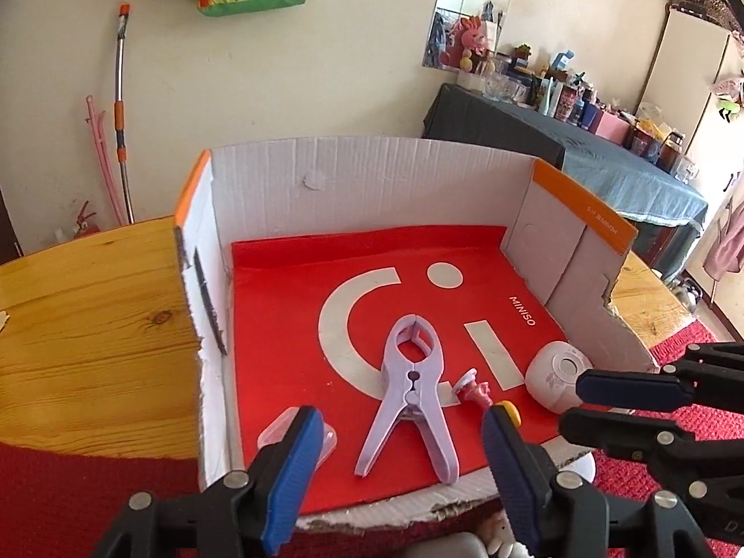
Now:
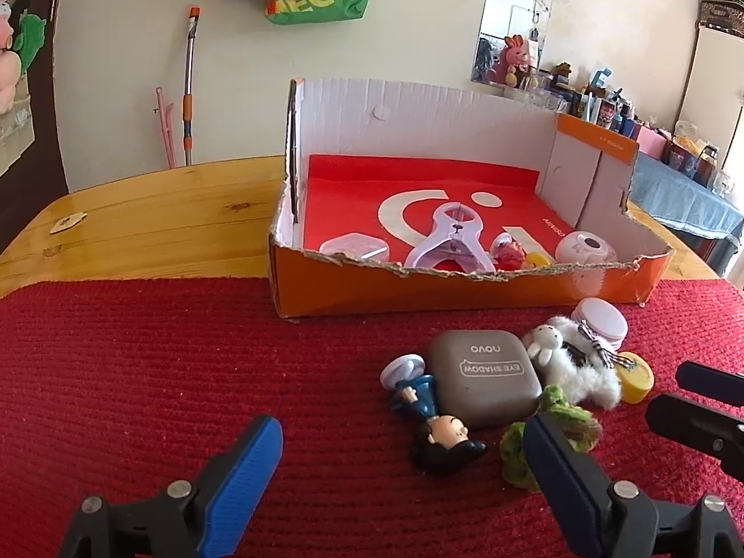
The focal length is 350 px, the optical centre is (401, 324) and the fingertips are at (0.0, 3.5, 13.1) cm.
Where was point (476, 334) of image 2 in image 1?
[437, 546]
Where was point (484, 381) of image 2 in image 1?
out of view
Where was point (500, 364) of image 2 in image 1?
out of view
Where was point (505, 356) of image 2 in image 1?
out of view
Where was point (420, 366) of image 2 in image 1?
out of view
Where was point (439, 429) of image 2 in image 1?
out of view
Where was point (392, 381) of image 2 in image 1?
out of view
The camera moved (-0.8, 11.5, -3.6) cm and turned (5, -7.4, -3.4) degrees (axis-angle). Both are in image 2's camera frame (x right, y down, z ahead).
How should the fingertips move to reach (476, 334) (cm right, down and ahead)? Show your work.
In image 1: (437, 546)
Lens distortion: too large to triangulate
Depth by eye ≈ 16.3 cm
Right of the camera = (x - centre x) × depth / focal length = (476 - 401) × 16.3 / 350 = 3.5 cm
Down from the camera = (y - centre y) × depth / focal length = (334 - 324) × 16.3 / 350 = 0.5 cm
Offset = (right, down, depth) - fingertips = (3.5, 0.5, 16.3) - (0.0, 3.5, 13.1) = (3.5, -3.0, 3.2) cm
Between the fingers? no
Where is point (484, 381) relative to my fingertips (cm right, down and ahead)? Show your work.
In image 1: out of view, so can't triangulate
Depth by eye ≈ 14.2 cm
Right of the camera ≈ 3.5 cm
Down from the camera ≈ 2.4 cm
Offset = (right, down, depth) - fingertips = (3.5, 2.4, 14.2) - (0.0, 3.5, 13.1) = (3.5, -1.1, 1.1) cm
Between the fingers? maybe
